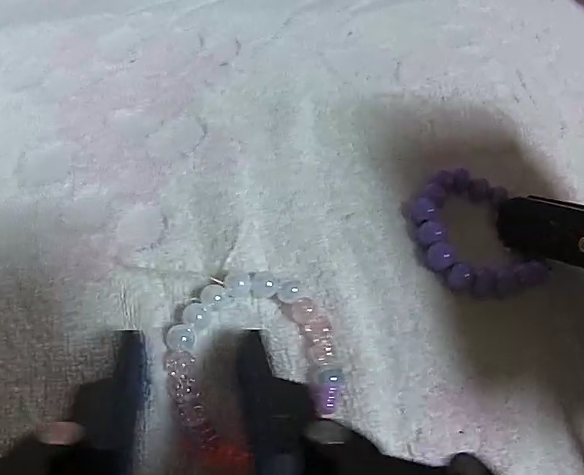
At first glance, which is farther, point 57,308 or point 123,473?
point 57,308

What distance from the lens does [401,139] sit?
190 millimetres

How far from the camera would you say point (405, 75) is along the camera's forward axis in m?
0.219

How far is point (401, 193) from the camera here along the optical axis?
17.2 centimetres

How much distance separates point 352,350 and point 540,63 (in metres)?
0.264

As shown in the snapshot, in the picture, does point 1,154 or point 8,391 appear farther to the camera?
point 1,154

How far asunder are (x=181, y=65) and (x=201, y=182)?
6.6 centimetres

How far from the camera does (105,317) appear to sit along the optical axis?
12.6cm

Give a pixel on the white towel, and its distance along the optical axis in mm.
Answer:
[109,42], 193 mm

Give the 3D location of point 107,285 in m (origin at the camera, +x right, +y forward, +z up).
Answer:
(-0.054, 0.132, -0.015)

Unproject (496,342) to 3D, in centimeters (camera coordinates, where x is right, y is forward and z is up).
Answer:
(7.0, 14.6, -3.5)

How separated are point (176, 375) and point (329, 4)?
0.219 metres

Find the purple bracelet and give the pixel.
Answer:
(431, 227)

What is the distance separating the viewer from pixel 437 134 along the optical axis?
0.649 feet

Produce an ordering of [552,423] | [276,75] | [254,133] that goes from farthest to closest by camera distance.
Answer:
[276,75] → [254,133] → [552,423]

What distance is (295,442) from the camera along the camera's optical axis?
0.263 ft

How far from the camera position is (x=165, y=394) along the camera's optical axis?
0.118 metres

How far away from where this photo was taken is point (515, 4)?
0.341 meters

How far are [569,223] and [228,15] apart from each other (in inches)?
7.27
